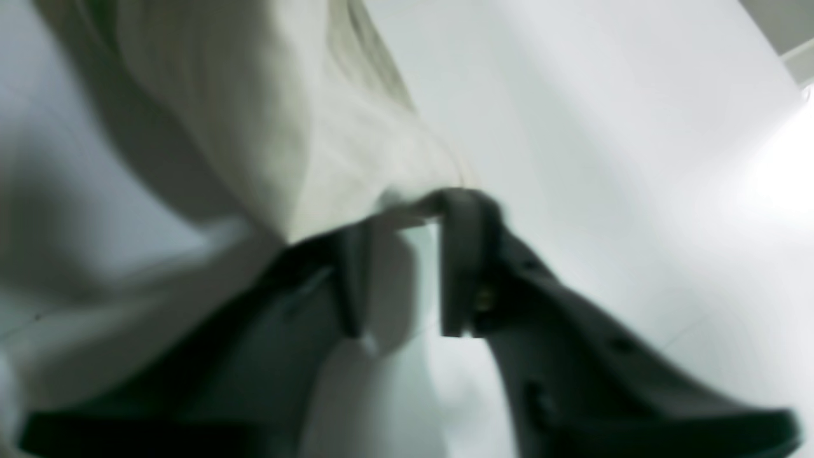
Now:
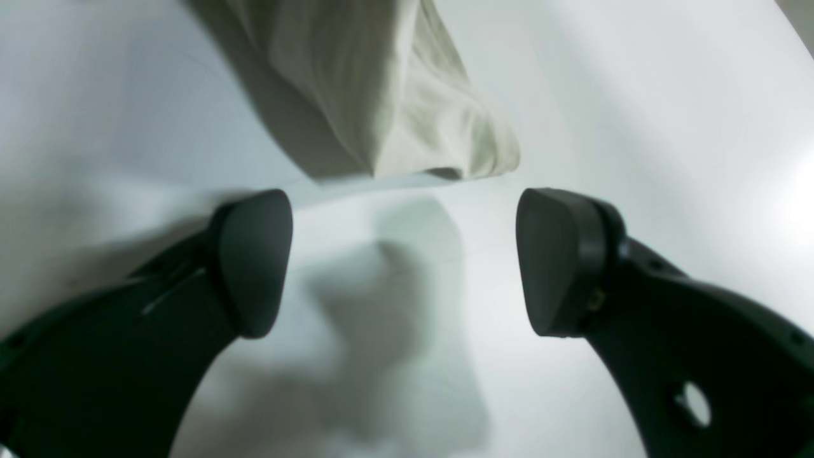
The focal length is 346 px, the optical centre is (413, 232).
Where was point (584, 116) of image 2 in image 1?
[552, 141]
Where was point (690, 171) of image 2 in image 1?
[666, 197]
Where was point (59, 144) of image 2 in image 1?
out of view
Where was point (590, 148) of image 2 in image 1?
[561, 179]
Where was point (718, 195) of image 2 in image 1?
[695, 222]
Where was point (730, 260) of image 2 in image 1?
[713, 296]
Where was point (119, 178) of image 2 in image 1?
out of view
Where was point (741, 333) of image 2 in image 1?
on the gripper
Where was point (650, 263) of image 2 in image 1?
on the gripper
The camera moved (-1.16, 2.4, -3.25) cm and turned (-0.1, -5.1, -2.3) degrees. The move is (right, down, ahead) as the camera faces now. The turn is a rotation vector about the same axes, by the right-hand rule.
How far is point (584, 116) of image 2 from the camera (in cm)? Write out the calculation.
Same point in image 1: (552, 141)
Lens distortion: small
Corrected for the turn = (552, 141) rotated by (0.1, 5.1, 2.3) degrees = (593, 143)
Disparity in y = 143 - 116 = 27 px
Pixels from centre = 143 - 232 = -89 px
Depth = (focal length · move down - pixels from centre · move ahead) / disparity = (346 · 2.4 - (-89) · (-3.25)) / 27 = (830.4 - 289.25) / 27 = 541.15 / 27 = 20.0 cm
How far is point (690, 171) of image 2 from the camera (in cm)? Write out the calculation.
Same point in image 1: (666, 197)
Lens distortion: small
Corrected for the turn = (666, 197) rotated by (0.1, 5.1, 2.3) degrees = (718, 205)
Disparity in y = 205 - 171 = 34 px
Pixels from centre = 205 - 232 = -27 px
Depth = (focal length · move down - pixels from centre · move ahead) / disparity = (346 · 2.4 - (-27) · (-3.25)) / 34 = (830.4 - 87.75) / 34 = 742.65 / 34 = 21.8 cm
